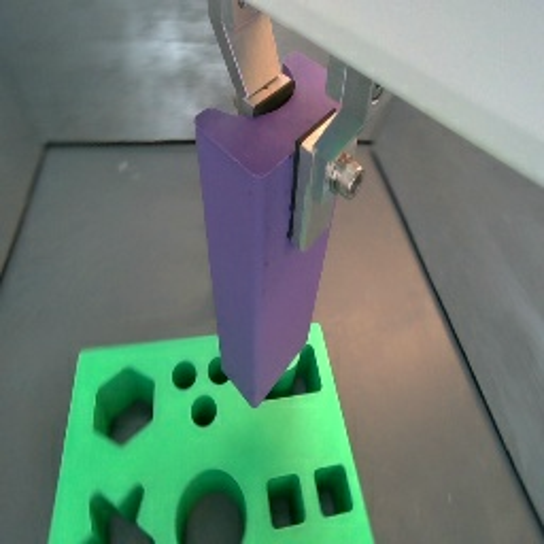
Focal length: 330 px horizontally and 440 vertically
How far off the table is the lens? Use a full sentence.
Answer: The camera is 32.7cm above the table.
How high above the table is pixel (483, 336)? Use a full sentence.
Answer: Measured up from the table, pixel (483, 336) is at 2.3cm.
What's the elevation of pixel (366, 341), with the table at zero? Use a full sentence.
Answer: Pixel (366, 341) is 0.0cm above the table.
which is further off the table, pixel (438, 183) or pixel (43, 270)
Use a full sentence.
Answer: Of pixel (438, 183) and pixel (43, 270), pixel (438, 183) is higher.
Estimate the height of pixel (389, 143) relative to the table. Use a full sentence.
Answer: Pixel (389, 143) is 2.5cm above the table.
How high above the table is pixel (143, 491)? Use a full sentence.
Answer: Measured up from the table, pixel (143, 491) is at 4.2cm.
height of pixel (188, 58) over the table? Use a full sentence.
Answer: Relative to the table, the height of pixel (188, 58) is 8.8cm.
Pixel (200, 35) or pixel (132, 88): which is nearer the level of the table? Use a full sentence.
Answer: The one that's lower is pixel (132, 88).
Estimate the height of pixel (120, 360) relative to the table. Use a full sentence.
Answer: Measured up from the table, pixel (120, 360) is at 4.9cm.
